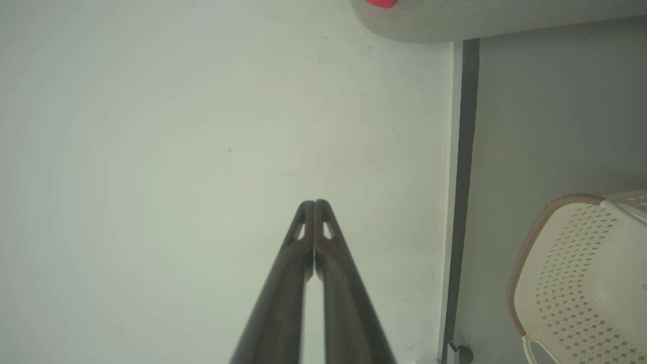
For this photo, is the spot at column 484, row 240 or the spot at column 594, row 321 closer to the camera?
the spot at column 594, row 321

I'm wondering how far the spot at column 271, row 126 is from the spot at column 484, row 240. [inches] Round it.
around 21 in

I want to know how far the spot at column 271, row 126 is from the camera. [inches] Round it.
around 20 in

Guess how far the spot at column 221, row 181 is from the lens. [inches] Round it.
around 21 in

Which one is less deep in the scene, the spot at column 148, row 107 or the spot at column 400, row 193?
the spot at column 148, row 107

